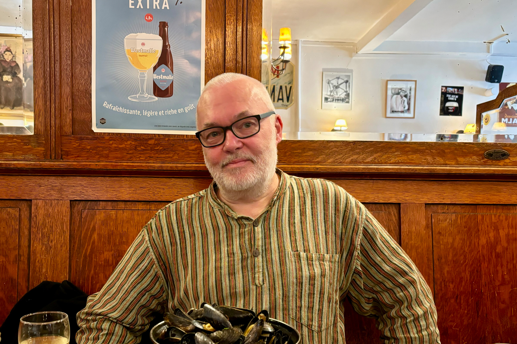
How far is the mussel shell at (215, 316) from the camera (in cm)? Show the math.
Edge pixels: (203, 303), (229, 327)
Physical span: about 6.1 cm
Span in pixels = sqrt((229 - 203)^2 + (327 - 303)^2) = 35 px
Focal length: about 430 px
Depth = focal length * physical span / span in pixels = 430 * 6.1 / 35 = 74.9 cm
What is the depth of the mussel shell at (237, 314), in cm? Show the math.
Edge pixels: (214, 307), (255, 314)
Physical span: about 7.8 cm
Span in pixels = sqrt((255 - 214)^2 + (314 - 307)^2) = 42 px
Depth = focal length * physical span / span in pixels = 430 * 7.8 / 42 = 79.9 cm
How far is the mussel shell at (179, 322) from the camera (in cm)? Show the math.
Edge pixels: (164, 317), (195, 328)
Physical span: about 5.8 cm
Span in pixels = sqrt((195 - 164)^2 + (328 - 317)^2) = 33 px
Depth = focal length * physical span / span in pixels = 430 * 5.8 / 33 = 75.6 cm
